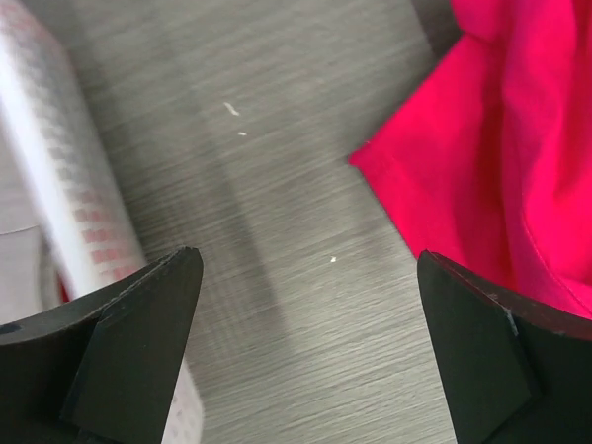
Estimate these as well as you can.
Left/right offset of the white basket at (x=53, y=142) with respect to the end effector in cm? left 10.9
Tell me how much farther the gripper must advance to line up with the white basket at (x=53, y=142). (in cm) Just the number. 4.7
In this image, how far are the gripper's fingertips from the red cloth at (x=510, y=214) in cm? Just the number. 10.5
